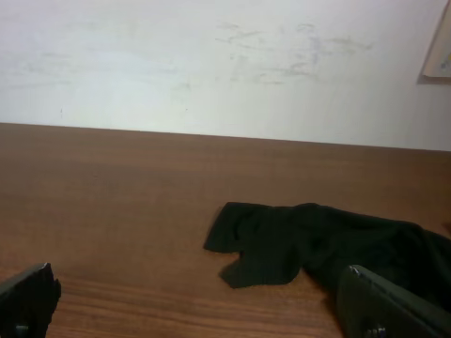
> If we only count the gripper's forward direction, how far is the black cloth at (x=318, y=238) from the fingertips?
Approx. 20.5 centimetres
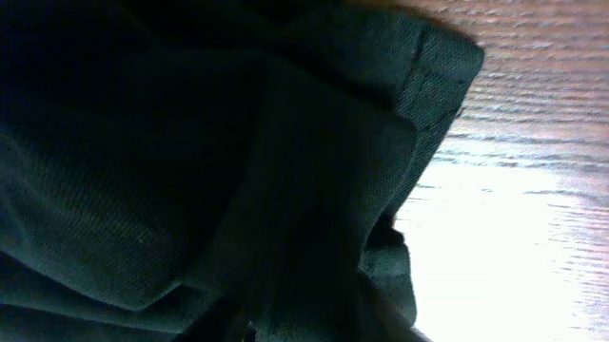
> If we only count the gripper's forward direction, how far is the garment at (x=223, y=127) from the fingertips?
Approx. 2.0 centimetres
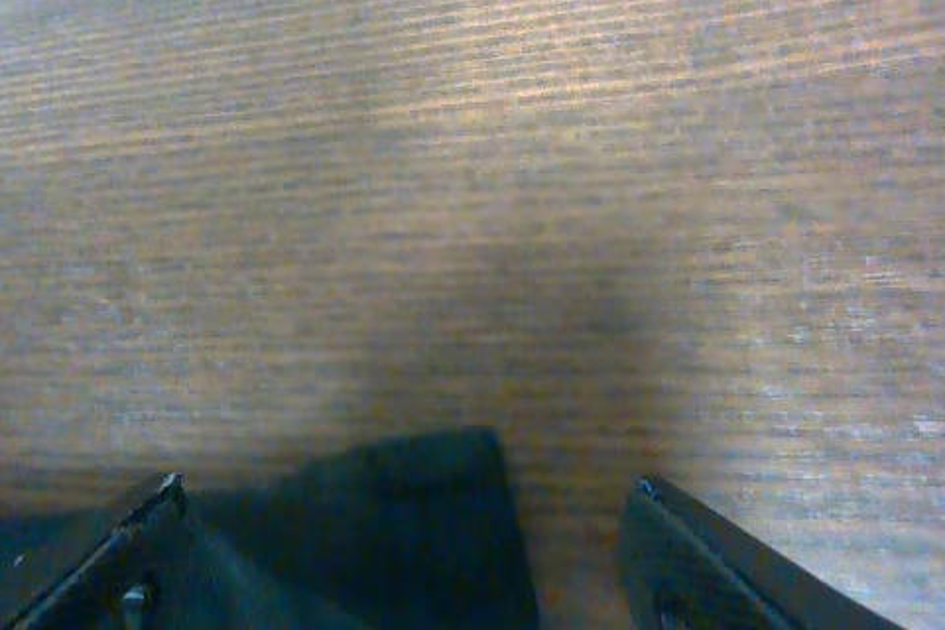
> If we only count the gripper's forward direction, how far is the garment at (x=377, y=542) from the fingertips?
Approx. 0.9 centimetres
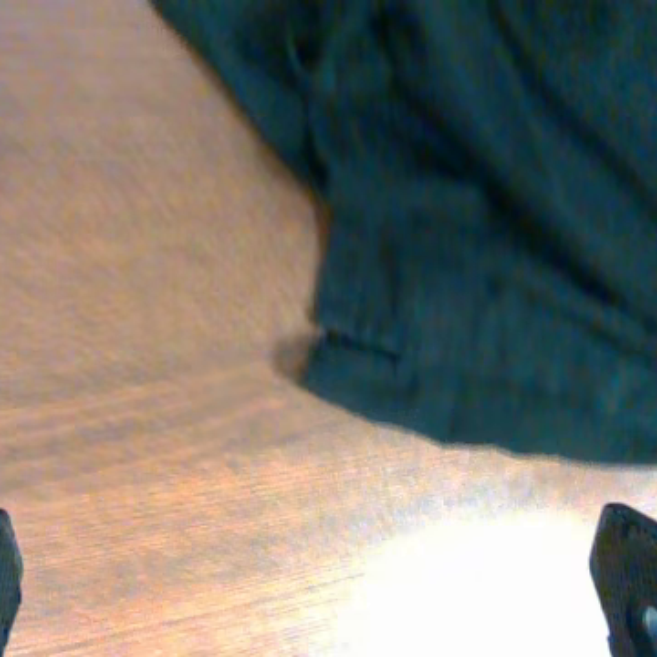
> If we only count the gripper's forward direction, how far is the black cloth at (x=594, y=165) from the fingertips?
Approx. 26.6 centimetres
